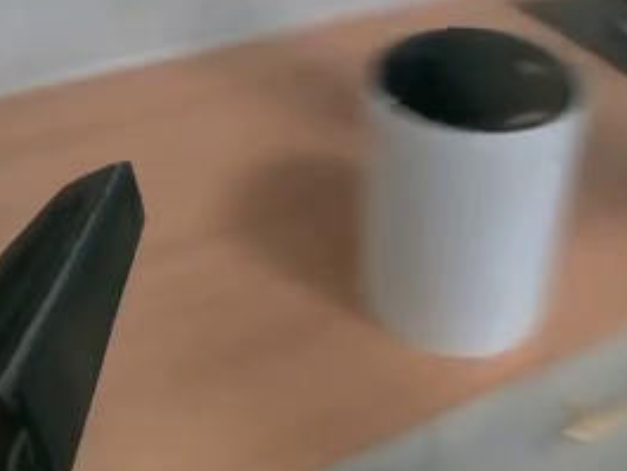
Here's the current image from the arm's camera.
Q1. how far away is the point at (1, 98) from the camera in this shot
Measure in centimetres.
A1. 85.0cm

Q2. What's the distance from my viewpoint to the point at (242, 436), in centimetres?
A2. 51.7cm

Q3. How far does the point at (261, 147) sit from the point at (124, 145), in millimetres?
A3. 134mm

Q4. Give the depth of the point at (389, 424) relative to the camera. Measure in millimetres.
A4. 518mm

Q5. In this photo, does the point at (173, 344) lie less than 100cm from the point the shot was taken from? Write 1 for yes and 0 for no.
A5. 1

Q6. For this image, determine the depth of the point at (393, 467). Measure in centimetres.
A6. 57.9cm

